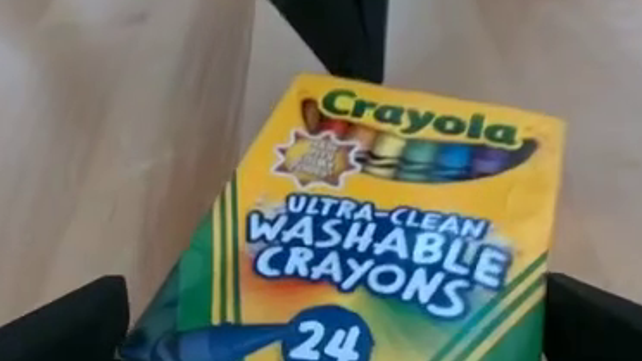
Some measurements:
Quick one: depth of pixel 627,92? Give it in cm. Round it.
20
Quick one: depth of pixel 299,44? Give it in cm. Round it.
22
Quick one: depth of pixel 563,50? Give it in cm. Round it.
22
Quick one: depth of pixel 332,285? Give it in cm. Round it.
10
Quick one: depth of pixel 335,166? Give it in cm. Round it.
13
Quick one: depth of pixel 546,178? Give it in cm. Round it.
12
